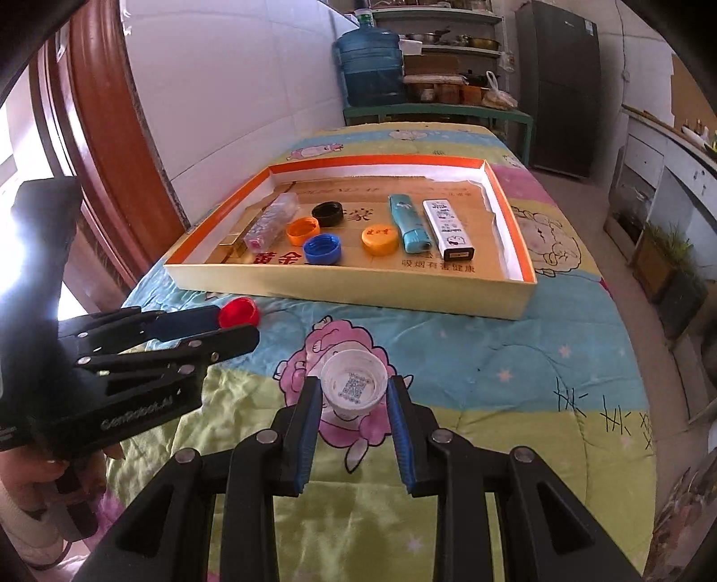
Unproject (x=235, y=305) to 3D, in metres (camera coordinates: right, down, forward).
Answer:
(-0.090, -0.005, 0.192)

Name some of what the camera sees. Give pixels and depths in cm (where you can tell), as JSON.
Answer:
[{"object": "white cap", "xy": [354, 384], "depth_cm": 12.6}, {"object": "cartoon quilt", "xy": [560, 358], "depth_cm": 13.6}, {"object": "water jug", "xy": [370, 63]}]

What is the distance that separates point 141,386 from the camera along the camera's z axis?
0.260 ft

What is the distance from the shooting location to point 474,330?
6.31 inches

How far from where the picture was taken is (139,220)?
0.872 feet

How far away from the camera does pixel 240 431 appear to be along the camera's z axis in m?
0.137

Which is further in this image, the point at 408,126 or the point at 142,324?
the point at 408,126

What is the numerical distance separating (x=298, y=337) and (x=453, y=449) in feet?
0.416

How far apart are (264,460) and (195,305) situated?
185 millimetres

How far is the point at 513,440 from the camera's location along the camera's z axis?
11.3cm

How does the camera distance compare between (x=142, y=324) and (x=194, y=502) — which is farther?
(x=142, y=324)

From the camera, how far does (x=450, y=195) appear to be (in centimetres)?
27.3

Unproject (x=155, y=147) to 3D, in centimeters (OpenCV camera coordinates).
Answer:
(-27.7, -23.0, 25.1)

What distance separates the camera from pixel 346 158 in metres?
0.320

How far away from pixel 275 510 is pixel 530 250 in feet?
0.872

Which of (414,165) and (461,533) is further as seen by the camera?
(414,165)

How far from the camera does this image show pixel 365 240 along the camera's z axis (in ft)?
0.708

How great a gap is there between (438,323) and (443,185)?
21.3 cm
